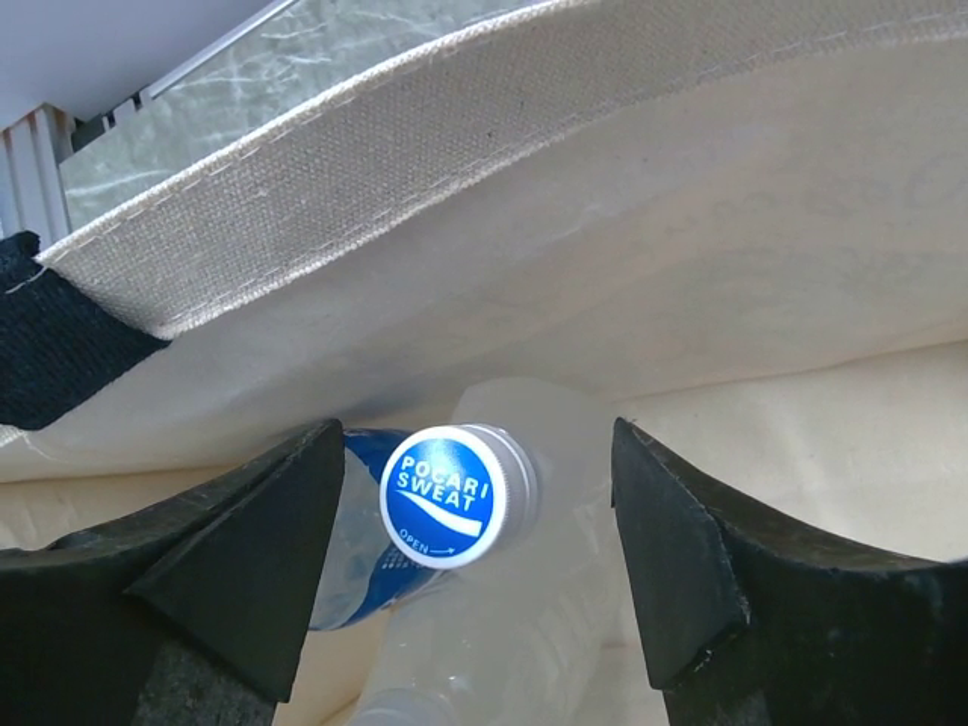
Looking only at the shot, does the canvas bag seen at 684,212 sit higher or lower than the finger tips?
Higher.

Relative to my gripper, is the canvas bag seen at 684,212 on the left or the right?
Right.

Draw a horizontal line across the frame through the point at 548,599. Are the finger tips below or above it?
Above.

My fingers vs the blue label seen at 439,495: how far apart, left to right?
Left by 0.6cm.

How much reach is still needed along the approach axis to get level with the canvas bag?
Around 2.5cm.

